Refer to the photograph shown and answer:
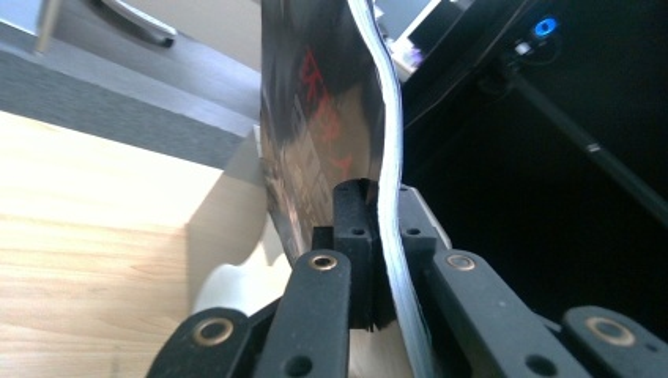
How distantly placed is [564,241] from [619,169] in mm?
302

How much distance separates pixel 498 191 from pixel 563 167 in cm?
25.7

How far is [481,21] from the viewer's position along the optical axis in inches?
55.57

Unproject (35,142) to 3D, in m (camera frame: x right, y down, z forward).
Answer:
(-0.324, -0.050, 0.368)

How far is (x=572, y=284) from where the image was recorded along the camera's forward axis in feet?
3.874

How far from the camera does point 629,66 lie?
1.181 meters

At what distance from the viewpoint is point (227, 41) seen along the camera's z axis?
4.753 feet

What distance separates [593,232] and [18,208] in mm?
1474

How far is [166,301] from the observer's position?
350 millimetres

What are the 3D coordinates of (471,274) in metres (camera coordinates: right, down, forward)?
(0.027, 0.017, 0.065)

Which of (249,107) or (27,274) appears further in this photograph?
(249,107)

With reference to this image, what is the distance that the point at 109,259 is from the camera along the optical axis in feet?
1.115

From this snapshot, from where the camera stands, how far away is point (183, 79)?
69.79 inches

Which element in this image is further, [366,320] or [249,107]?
[249,107]

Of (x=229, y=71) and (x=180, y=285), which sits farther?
(x=229, y=71)

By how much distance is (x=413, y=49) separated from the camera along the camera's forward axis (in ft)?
7.235

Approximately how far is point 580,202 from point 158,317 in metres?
1.384
